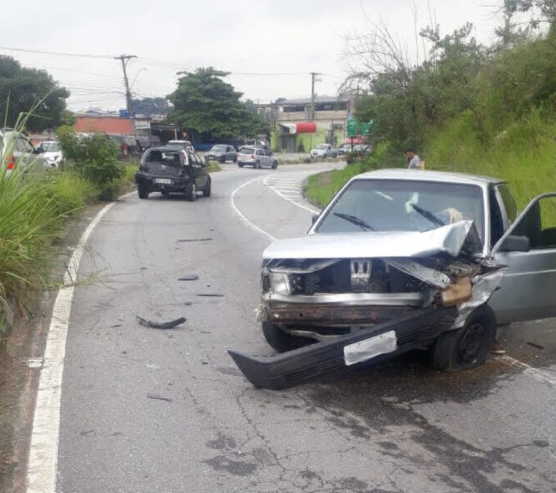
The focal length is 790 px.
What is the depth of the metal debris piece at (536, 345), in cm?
751.2
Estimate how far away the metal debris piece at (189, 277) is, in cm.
1091.4
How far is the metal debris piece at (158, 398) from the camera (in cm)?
587.5
